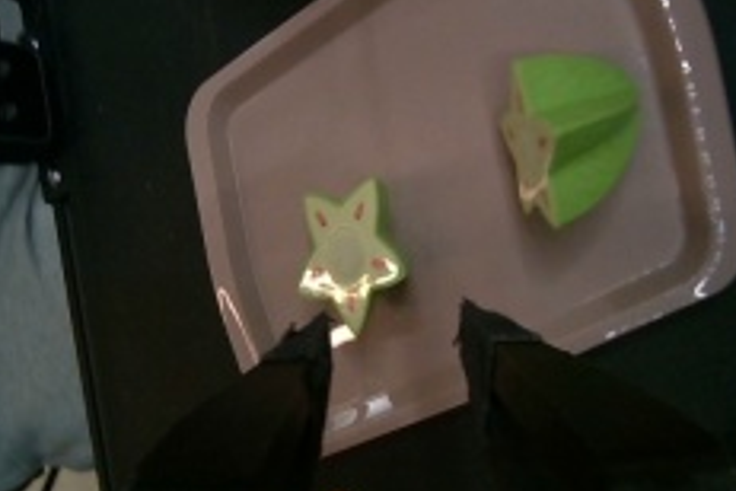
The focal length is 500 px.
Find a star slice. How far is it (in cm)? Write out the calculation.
Pixel: (352, 247)
Opposite edges: (303, 276), (394, 249)
Span in the image = sqrt((394 - 303)^2 + (276 - 249)^2) = 95 px
Physical span: about 4.2 cm
Depth = focal length * physical span / span in the image = 500 * 4.2 / 95 = 22.1 cm
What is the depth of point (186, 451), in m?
0.081
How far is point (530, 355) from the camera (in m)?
0.107
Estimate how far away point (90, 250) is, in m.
0.297
